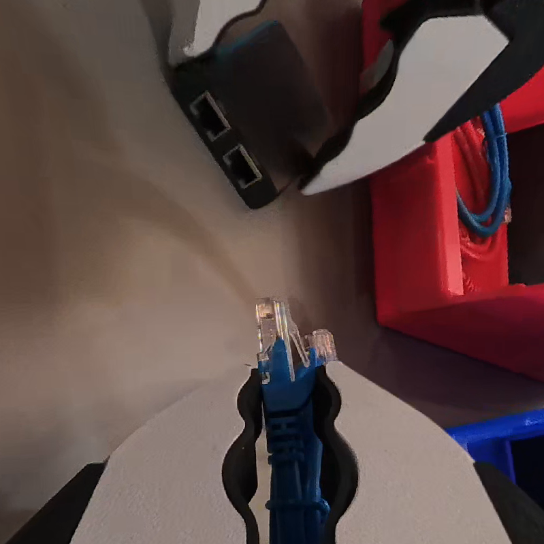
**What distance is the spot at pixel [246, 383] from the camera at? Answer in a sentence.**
The spot at pixel [246, 383] lies at roughly 115 millimeters from the camera.

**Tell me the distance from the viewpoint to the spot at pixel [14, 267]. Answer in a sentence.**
From the look of it, the spot at pixel [14, 267] is 164 millimeters from the camera.

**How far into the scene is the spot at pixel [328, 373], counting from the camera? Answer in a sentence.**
Measured from the camera, the spot at pixel [328, 373] is 118 millimeters away.

